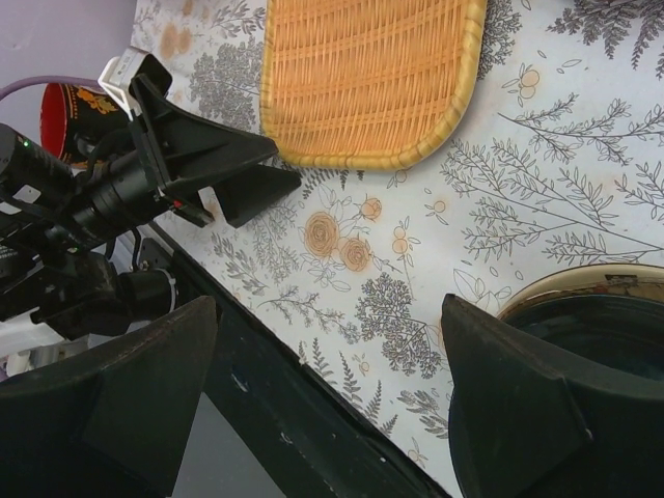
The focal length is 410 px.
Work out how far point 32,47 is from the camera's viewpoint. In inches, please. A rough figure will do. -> 21 in
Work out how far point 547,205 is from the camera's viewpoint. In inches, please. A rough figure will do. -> 9 in
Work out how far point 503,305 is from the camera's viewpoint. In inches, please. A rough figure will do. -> 10 in
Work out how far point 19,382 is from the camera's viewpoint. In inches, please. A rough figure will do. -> 3 in
